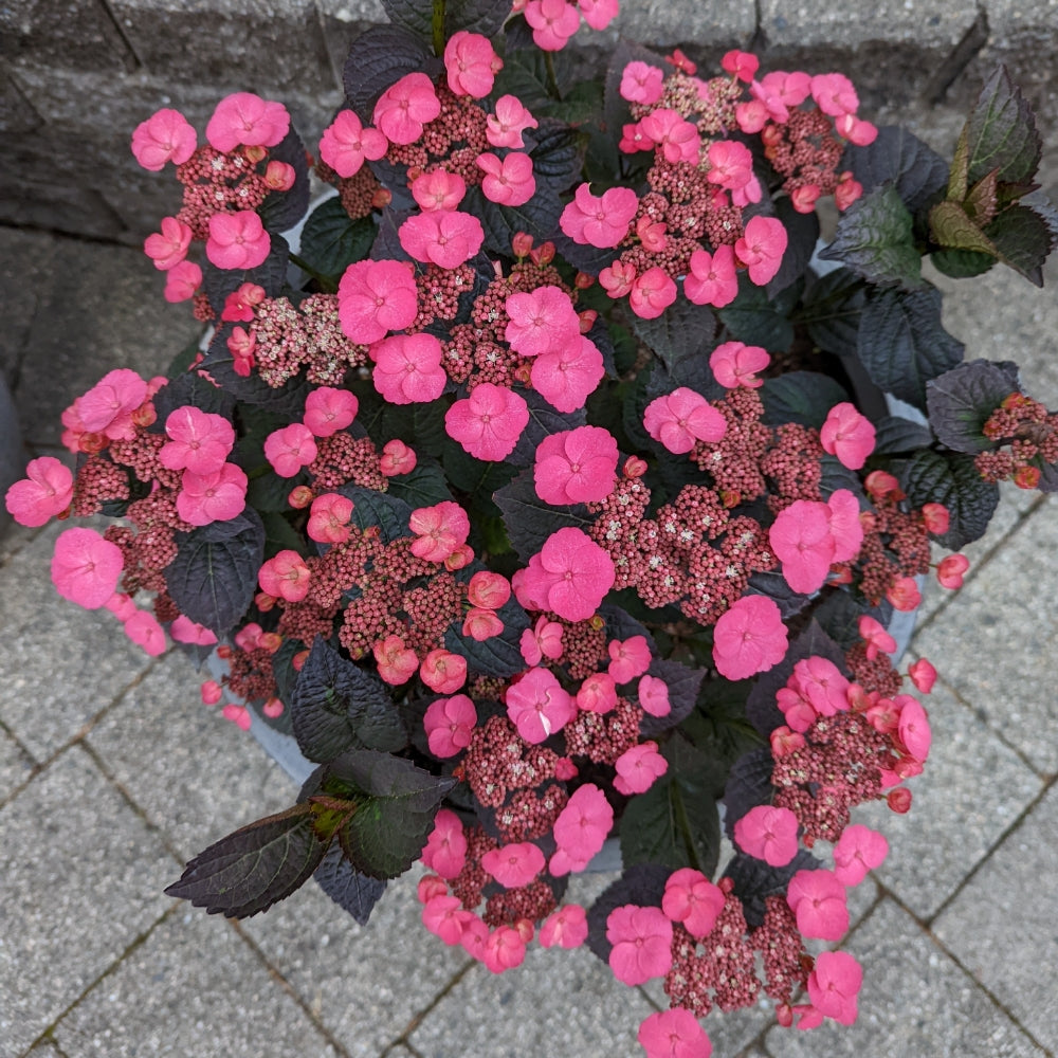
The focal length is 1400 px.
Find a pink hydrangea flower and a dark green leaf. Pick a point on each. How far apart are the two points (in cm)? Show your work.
Pink hydrangea flower: at (569, 576), depth ≈ 64.6 cm
Dark green leaf: at (254, 865), depth ≈ 60.5 cm
Difference in the image plane ≈ 18.5 cm
Depth difference = 64.6 - 60.5 = 4.1 cm
Distance = √(difference in the image plane² + depth difference²) = √(18.5² + 4.1²) = 18.9 cm
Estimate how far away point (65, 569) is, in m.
0.674
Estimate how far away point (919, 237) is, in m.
0.761
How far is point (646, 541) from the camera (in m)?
0.659
